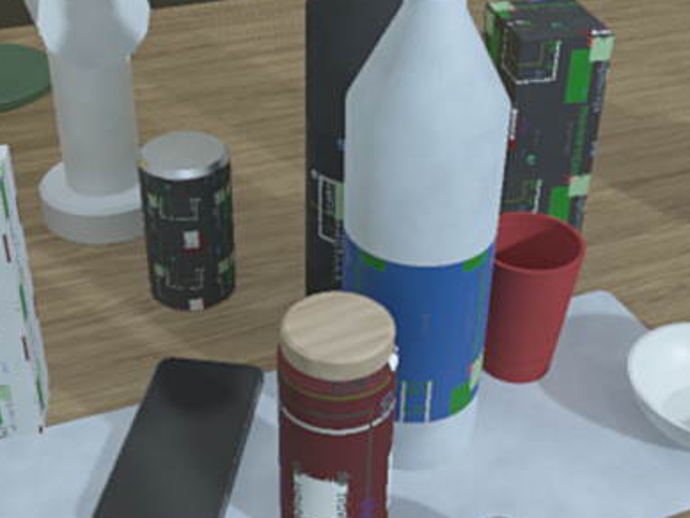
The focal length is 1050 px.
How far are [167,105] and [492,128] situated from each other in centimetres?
60.0

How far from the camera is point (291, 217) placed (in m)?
0.90

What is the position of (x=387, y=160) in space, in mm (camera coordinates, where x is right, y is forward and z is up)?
(22, 540, 51)

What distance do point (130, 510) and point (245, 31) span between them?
74.8 cm

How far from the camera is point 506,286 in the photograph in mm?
674

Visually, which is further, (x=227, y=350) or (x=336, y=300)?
(x=227, y=350)

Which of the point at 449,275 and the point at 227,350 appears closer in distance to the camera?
the point at 449,275

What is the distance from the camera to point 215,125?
103.7cm

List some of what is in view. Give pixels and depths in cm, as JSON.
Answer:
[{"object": "box", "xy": [548, 100], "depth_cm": 73.9}, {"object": "jar", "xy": [336, 421], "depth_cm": 53.9}]

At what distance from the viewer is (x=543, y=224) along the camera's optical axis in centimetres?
71.8

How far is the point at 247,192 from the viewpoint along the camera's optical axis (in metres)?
0.93

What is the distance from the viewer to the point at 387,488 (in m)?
0.59

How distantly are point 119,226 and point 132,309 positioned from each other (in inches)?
3.56

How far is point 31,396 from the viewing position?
2.160 feet

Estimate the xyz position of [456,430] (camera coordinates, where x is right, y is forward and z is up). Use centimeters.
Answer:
(6.9, 65.2, -10.5)

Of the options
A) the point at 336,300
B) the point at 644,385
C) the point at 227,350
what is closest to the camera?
the point at 336,300

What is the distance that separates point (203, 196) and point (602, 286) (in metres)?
0.32

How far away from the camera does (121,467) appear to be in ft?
2.11
